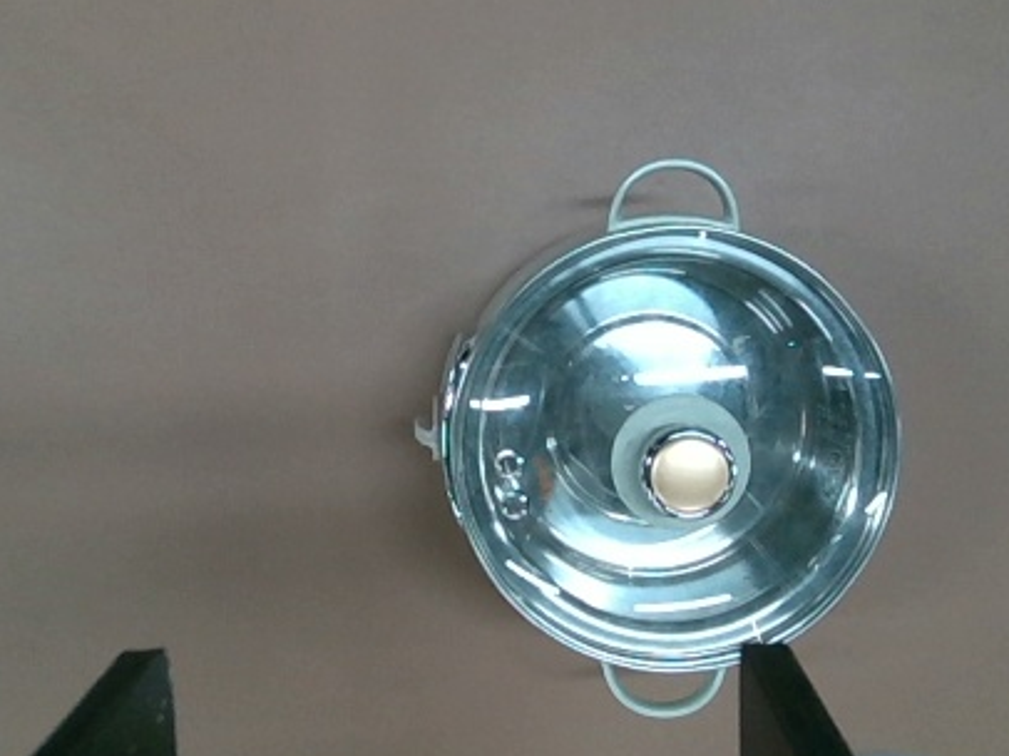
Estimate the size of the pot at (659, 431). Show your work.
Physical span ≈ 25.0 cm
Edges: (509, 283), (831, 605)
Apparent span = √((831 - 509)² + (605 - 283)²) = 455 px
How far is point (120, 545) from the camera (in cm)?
65.3
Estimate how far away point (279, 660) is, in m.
0.66
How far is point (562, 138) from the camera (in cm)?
63.9
